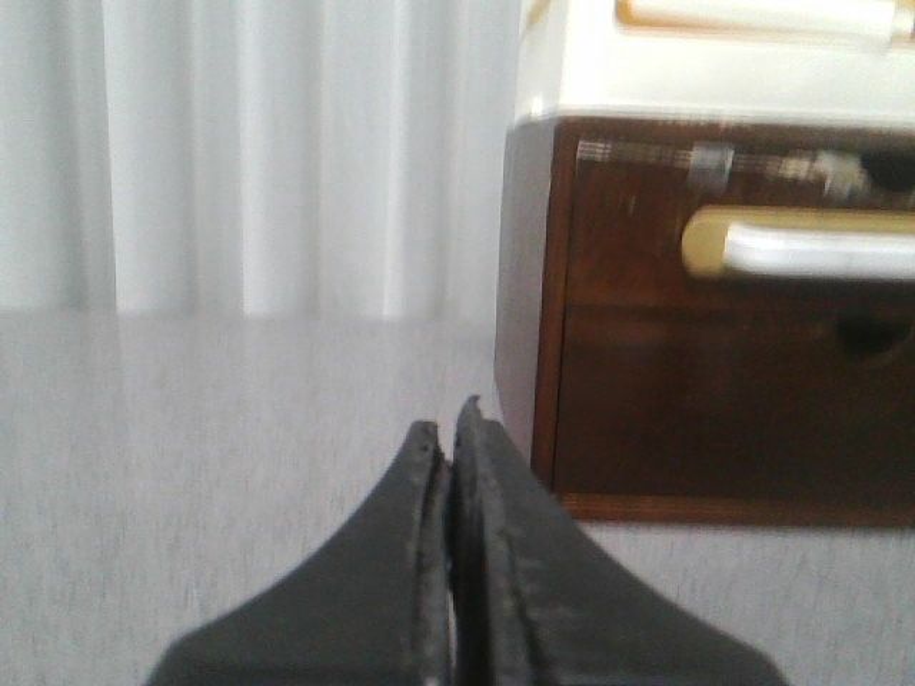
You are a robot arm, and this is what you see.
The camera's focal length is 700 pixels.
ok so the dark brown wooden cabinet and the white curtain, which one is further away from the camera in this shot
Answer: The white curtain
